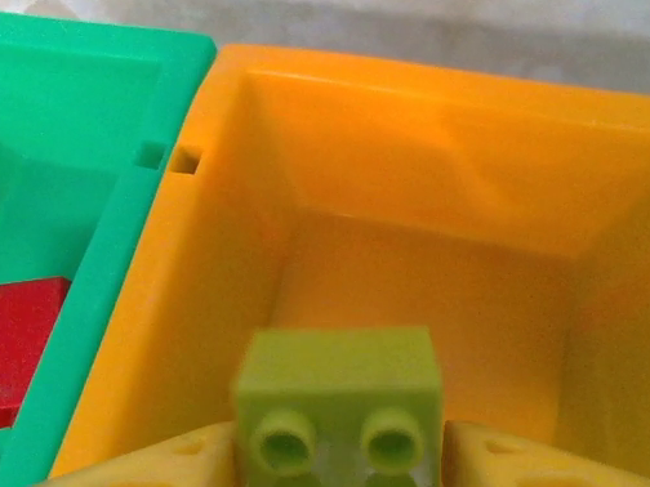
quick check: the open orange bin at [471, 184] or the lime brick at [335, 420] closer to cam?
Depth-wise, of the open orange bin at [471, 184] and the lime brick at [335, 420], the nearer is the lime brick.
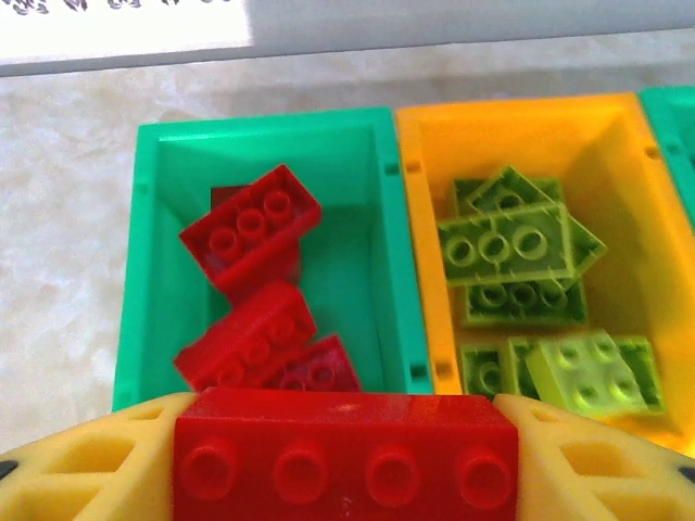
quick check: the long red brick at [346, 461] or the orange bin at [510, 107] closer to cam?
Depth-wise, of the long red brick at [346, 461] and the orange bin at [510, 107], the nearer is the long red brick.
